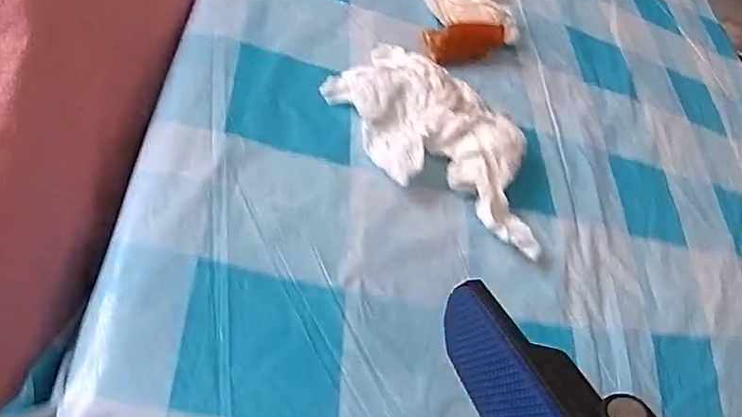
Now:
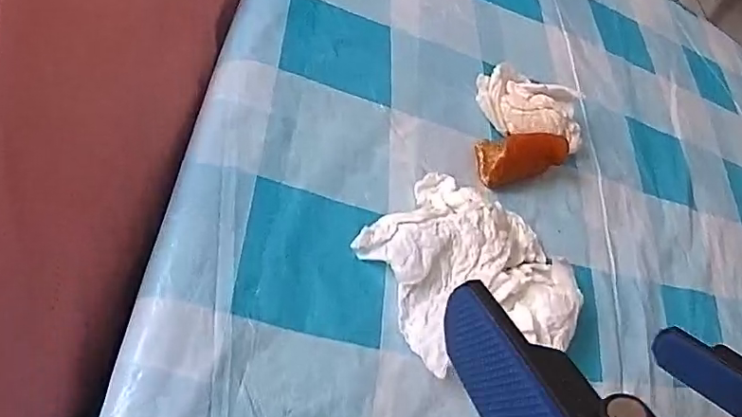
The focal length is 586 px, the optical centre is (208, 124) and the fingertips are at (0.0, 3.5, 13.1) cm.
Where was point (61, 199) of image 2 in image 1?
[87, 49]
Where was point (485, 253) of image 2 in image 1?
[433, 97]
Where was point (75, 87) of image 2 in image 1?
out of view
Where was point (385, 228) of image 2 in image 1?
[347, 78]
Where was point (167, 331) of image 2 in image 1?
[173, 144]
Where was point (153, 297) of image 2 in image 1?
[161, 121]
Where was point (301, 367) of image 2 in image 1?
[285, 175]
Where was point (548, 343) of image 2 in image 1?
[496, 172]
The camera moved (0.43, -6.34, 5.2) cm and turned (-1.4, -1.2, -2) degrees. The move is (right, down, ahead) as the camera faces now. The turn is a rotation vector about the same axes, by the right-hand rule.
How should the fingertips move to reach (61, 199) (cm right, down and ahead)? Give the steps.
Same point in image 1: (87, 49)
Lens distortion: small
Without the rotation = (87, 49) rotated by (1.4, 1.2, 2) degrees = (102, 31)
Shift in y = 31 − 199 = -168 px
Pixels from centre = 31 − 124 = -93 px
Depth = (focal length × move down − pixels from centre × move ahead) / shift = (586 × (-6.34) − (-93) × 5.2) / (-168) = (-3715.24 − (-483.6)) / (-168) = -3231.64 / (-168) = 19.2 cm
Right of the camera ≈ -5.0 cm
Down from the camera ≈ 2.5 cm
Offset = (right, down, depth) − fingertips = (-5.0, 2.5, 19.2) − (0.0, 3.5, 13.1) = (-5.0, -1.0, 6.1) cm
Would the fingertips close on that exact spot? no
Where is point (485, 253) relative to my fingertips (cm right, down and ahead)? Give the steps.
Same point in image 1: (433, 97)
Lens distortion: too large to triangulate
Depth ≈ 19.9 cm
Right of the camera ≈ 10.4 cm
Down from the camera ≈ 4.8 cm
Offset = (right, down, depth) − fingertips = (10.4, 4.8, 19.9) − (0.0, 3.5, 13.1) = (10.4, 1.3, 6.8) cm
Would the fingertips close on that exact spot? no
